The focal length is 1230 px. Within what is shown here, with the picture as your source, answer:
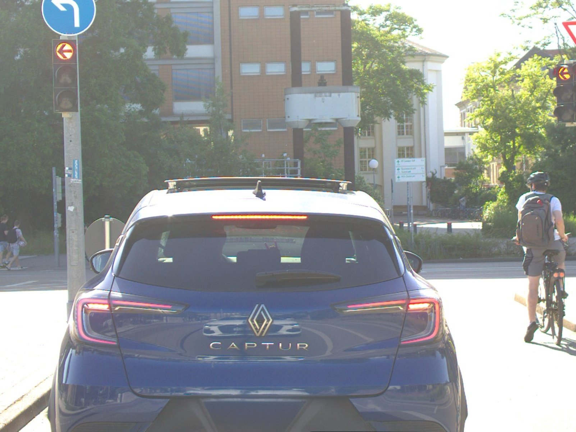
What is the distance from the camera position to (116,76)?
5392 cm

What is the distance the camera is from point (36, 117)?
52.6 m

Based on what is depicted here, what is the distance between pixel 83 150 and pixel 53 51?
4.53 meters

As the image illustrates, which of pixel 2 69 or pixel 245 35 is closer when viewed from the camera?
pixel 2 69

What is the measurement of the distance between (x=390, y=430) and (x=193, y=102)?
75539mm

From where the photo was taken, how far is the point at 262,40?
79469mm

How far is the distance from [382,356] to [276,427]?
0.51 metres

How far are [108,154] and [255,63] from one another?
2573cm

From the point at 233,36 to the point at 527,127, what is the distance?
64.3 ft

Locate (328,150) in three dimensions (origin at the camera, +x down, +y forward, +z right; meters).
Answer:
(-3.52, 66.44, 2.16)

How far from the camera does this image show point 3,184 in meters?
51.7

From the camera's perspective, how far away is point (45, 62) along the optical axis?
51744 mm

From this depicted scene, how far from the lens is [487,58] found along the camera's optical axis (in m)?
77.7

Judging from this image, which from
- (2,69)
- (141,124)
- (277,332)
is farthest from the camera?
(141,124)

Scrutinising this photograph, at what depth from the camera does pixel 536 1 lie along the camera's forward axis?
69268 millimetres

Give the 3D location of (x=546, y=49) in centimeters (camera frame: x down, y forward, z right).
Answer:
(-922, 6849, 1441)

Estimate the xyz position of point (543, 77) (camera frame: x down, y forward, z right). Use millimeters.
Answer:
(-8855, 79111, 16395)

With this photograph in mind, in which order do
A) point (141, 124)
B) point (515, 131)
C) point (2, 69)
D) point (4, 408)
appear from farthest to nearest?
point (515, 131), point (141, 124), point (2, 69), point (4, 408)

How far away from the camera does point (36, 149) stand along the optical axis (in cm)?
5103

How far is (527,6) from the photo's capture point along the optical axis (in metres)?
69.8

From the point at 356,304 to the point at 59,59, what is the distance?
159 feet

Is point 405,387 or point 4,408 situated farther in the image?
point 4,408

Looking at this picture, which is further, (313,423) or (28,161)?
(28,161)
